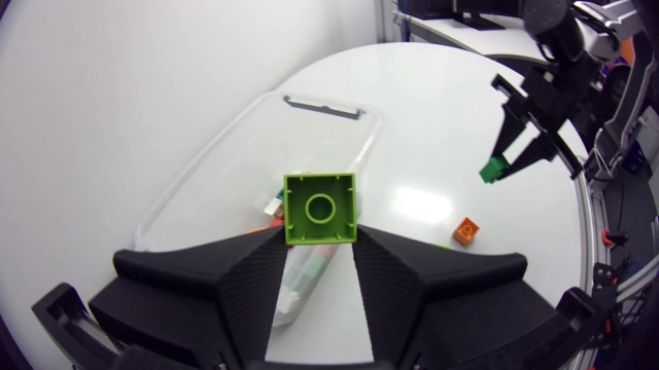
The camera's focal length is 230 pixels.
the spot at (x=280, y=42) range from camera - 66 cm
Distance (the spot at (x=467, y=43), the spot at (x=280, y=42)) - 80 cm
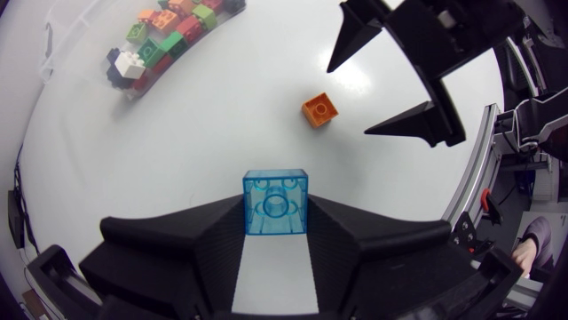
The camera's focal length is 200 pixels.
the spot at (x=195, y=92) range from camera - 25 cm
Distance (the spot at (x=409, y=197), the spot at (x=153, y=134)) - 38 cm
